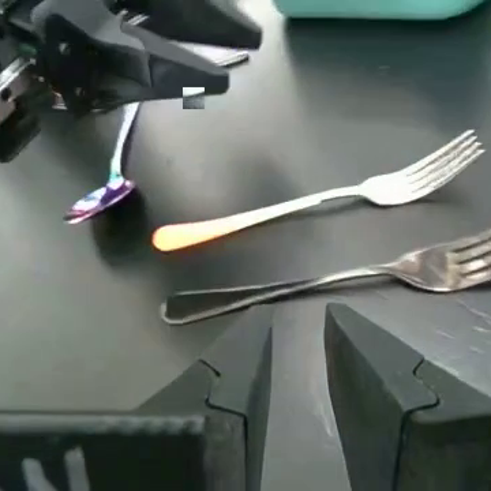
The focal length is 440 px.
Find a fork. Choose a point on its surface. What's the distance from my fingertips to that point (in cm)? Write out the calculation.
Where the fingertips would meet: at (297, 322), depth ≈ 10.9 cm
Fork: at (389, 190), depth ≈ 22.5 cm
Forward = object depth - fingertip depth = 22.5 - 10.9 = 11.6 cm
Right of the fingertips ≈ 5.8 cm
Down from the fingertips ≈ -4.8 cm
Straight-line distance = sqrt(forward^2 + right^2 + down^2) = sqrt(11.6^2 + 5.8^2 + (-4.8)^2) = 13.8 cm
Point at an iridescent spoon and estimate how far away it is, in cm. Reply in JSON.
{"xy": [104, 197], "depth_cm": 26.9}
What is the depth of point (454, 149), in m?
0.220
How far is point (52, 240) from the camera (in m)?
0.294
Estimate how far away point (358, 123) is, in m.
0.271
